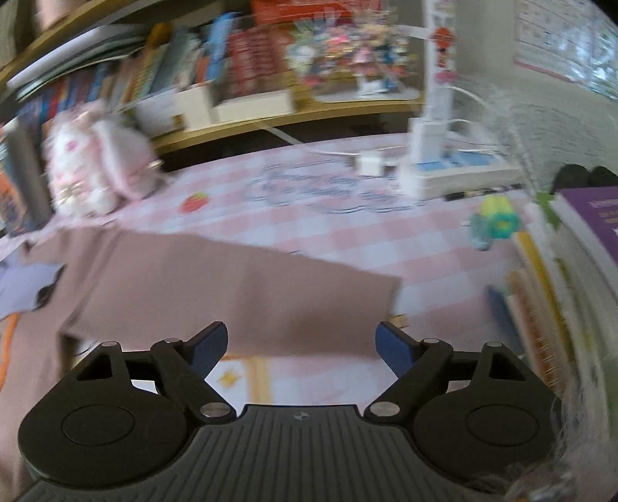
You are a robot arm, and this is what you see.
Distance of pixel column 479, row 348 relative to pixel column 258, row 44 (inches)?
18.9 inches.
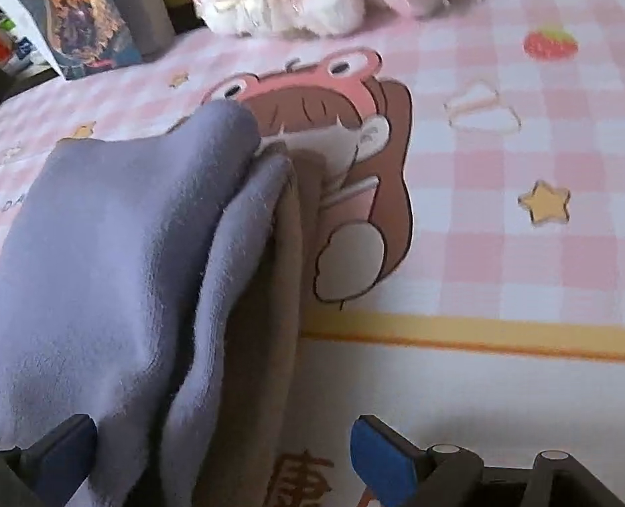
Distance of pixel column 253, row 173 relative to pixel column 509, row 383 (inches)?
5.0 inches.
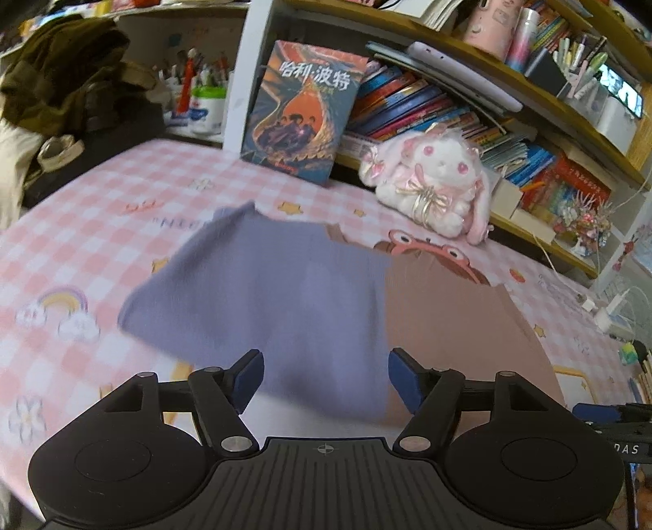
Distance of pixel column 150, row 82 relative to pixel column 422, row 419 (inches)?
30.3 inches.
